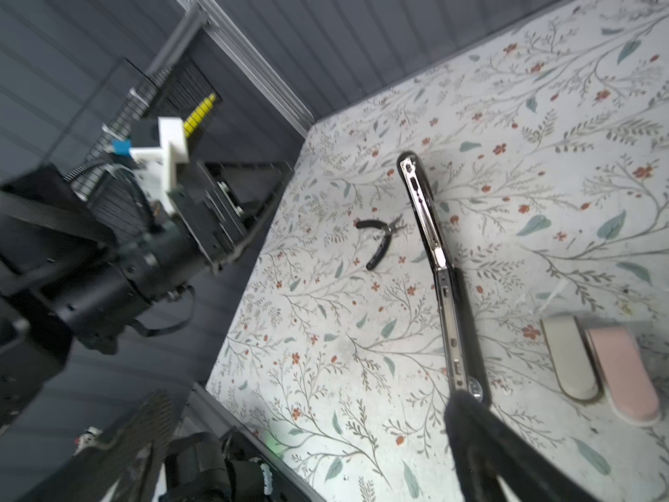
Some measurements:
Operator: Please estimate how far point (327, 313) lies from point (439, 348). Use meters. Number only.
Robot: 0.189
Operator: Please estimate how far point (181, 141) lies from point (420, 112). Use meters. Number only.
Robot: 0.452
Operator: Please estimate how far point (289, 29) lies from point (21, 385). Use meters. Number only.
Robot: 0.742
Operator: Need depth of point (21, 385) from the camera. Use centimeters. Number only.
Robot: 17.4
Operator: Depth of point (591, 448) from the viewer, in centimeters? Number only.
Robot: 24.6
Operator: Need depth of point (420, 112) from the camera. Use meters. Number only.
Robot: 0.546
